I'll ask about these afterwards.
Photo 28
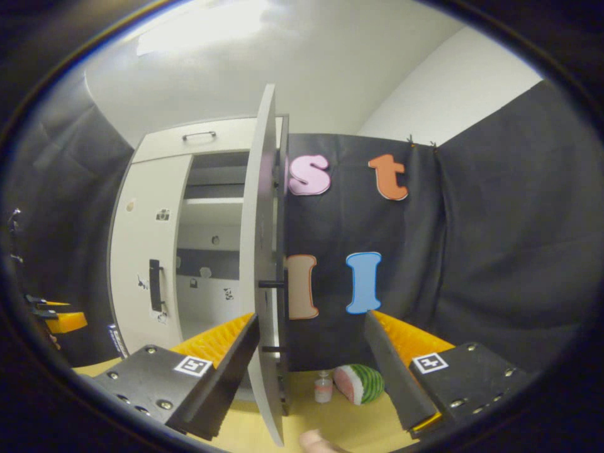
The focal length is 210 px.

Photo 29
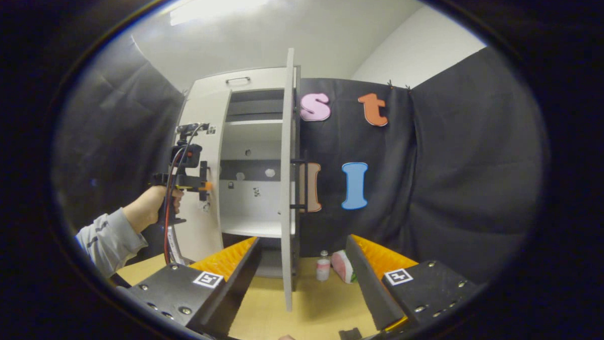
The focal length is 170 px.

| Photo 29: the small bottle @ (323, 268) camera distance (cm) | 62.2 |
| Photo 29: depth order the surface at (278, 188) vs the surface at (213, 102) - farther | surface at (278, 188) |
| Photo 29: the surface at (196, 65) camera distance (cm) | 144.3 |
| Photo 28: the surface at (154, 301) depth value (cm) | 33.7 |
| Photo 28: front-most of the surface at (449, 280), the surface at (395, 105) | surface at (449, 280) |
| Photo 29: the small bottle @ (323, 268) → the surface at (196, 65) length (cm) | 283.2 |
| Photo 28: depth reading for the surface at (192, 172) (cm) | 60.6 |
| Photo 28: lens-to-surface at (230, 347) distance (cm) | 9.4 |
